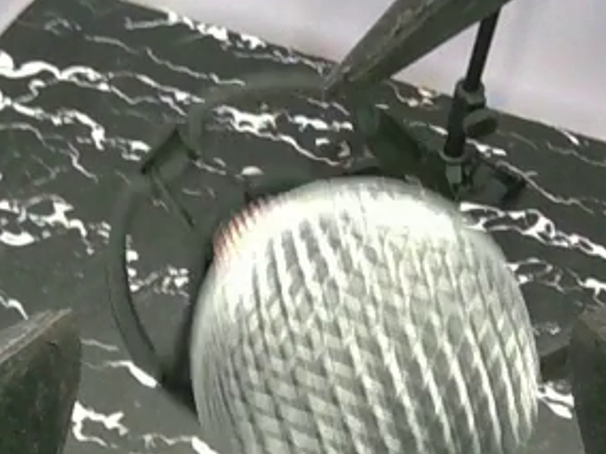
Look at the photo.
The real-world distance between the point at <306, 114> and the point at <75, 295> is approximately 253 mm.
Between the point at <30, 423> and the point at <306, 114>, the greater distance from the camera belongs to the point at <306, 114>.
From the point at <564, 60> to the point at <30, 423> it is 667 mm.
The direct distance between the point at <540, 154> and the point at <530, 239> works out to 94 mm.
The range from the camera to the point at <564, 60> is 714 mm.
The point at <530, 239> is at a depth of 666 mm.
